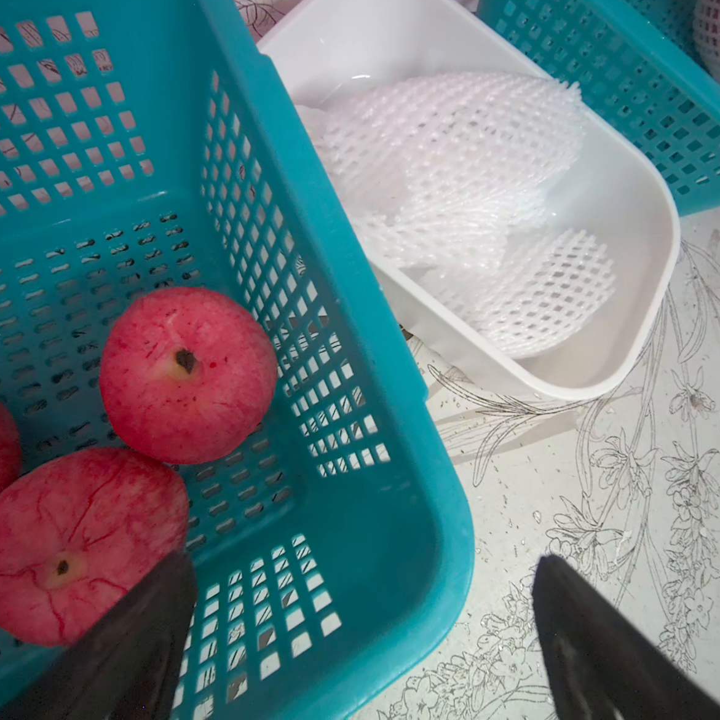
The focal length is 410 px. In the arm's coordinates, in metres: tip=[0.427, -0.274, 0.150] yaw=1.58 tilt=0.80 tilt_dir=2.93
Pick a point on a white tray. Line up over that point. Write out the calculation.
White tray: at (364, 34)
Spot straight below the gripper: (321, 532)
Offset right in the image ≈ 0.019 m
Offset up in the image ≈ 0.275 m
Image right, in the arm's axes = (cos(yaw), sin(yaw)) = (cos(1.58), sin(1.58)) = (-0.009, 1.000)
Image up, in the arm's axes = (-sin(yaw), cos(yaw)) = (-1.000, -0.009)
Move = offset right * image right + offset up * image up = 0.019 * (-0.009, 1.000) + 0.275 * (-1.000, -0.009) = (-0.275, 0.017) m
Target = tip + move = (0.427, -0.274) + (-0.275, 0.017) = (0.152, -0.257) m
Distance to move = sqrt((-0.275)^2 + 0.017^2) = 0.276 m
Lined up to begin with (within 0.02 m)? 0.276 >= 0.02, so no
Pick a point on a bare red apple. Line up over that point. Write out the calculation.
Bare red apple: at (85, 524)
Spot straight below the gripper: (321, 532)
Offset right in the image ≈ -0.085 m
Offset up in the image ≈ 0.008 m
Image right, in the arm's axes = (cos(yaw), sin(yaw)) = (cos(1.58), sin(1.58)) = (-0.009, 1.000)
Image up, in the arm's axes = (-sin(yaw), cos(yaw)) = (-1.000, -0.009)
Move = offset right * image right + offset up * image up = -0.085 * (-0.009, 1.000) + 0.008 * (-1.000, -0.009) = (-0.007, -0.085) m
Target = tip + move = (0.427, -0.274) + (-0.007, -0.085) = (0.420, -0.359) m
Distance to move = sqrt((-0.007)^2 + (-0.085)^2) = 0.085 m
Lined up to begin with (within 0.02 m)? 0.085 >= 0.02, so no
